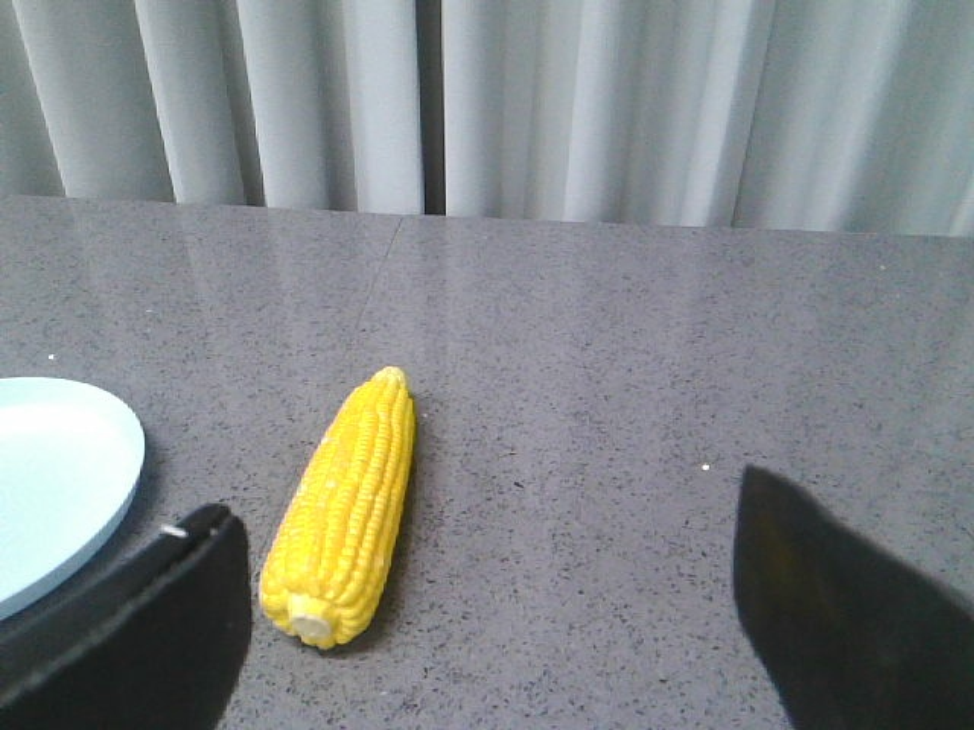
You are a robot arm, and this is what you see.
Is the corn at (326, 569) sitting left or right of the fingertips?
Left.
You're trying to reach the plate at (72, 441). Move left or right?
Left.
How far ahead of the fingertips is the corn, measured along the gripper's pointing direction?
15.6 centimeters.
Need depth of the plate from the camera.
42.4 centimeters.
